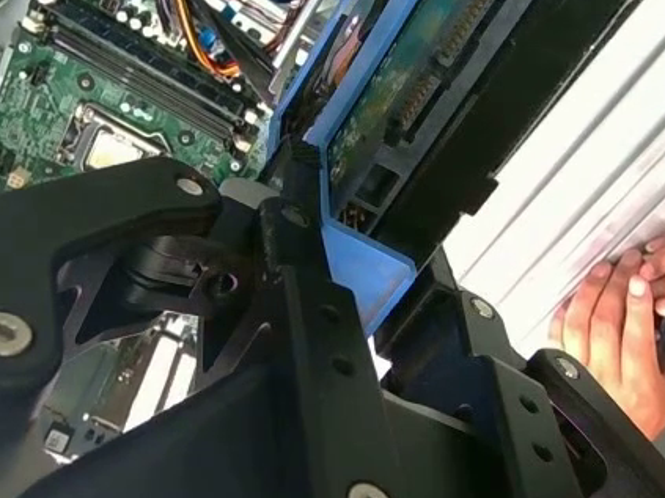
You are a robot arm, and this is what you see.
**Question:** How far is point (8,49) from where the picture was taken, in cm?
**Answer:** 40.9 cm

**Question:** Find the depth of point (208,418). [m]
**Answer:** 0.076 m

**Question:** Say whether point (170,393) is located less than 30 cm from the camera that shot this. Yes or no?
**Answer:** no

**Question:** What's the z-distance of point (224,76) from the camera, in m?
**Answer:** 0.383 m

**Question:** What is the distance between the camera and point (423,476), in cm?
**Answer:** 8.2 cm

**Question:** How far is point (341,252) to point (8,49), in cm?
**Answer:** 38.5 cm

